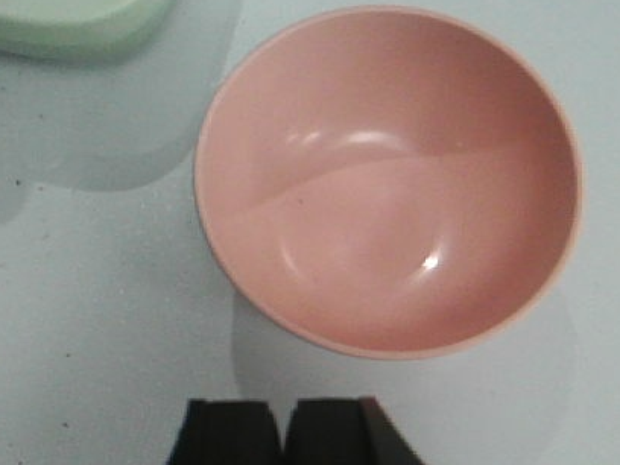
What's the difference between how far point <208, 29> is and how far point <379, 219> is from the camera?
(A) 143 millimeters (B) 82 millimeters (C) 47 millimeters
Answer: C
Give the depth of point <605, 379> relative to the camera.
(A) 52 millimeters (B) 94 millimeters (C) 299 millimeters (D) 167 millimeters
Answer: C
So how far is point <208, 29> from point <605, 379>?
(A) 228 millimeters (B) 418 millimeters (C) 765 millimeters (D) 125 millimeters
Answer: A
